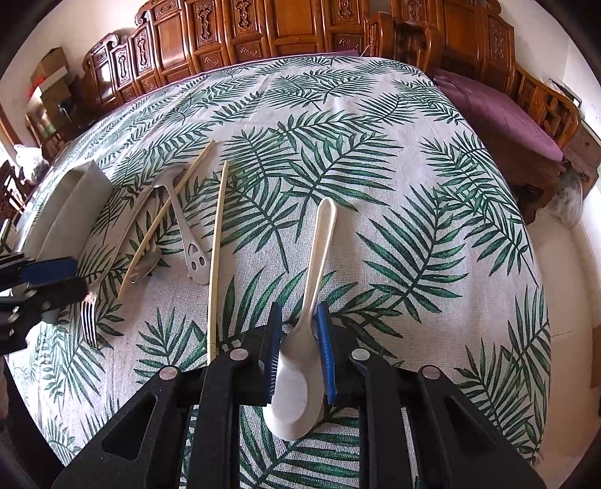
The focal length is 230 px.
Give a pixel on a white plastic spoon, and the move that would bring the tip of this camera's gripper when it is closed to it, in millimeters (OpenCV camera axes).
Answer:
(319, 248), offset (12, -40, 19)

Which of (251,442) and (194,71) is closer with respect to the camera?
(251,442)

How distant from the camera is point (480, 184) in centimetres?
16.5

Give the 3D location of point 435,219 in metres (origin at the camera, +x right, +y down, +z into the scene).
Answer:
(0.103, -0.026, 0.151)

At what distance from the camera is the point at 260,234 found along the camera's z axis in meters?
0.161

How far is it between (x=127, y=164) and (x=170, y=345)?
283 mm

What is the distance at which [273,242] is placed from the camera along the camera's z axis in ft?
0.513

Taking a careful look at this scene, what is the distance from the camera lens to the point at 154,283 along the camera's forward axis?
152mm

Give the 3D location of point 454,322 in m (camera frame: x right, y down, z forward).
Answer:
(0.095, 0.042, 0.115)

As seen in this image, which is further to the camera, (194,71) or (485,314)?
(194,71)

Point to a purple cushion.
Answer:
(500, 113)

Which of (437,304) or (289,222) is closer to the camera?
(437,304)

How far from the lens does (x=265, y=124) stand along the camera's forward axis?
23.6 centimetres

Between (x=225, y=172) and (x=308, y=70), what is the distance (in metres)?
0.325

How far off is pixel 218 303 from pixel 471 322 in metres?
0.163

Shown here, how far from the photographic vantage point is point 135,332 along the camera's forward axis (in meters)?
0.133

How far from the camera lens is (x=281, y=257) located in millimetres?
150

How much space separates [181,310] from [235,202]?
0.094m

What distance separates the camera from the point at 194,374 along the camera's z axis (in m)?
0.072
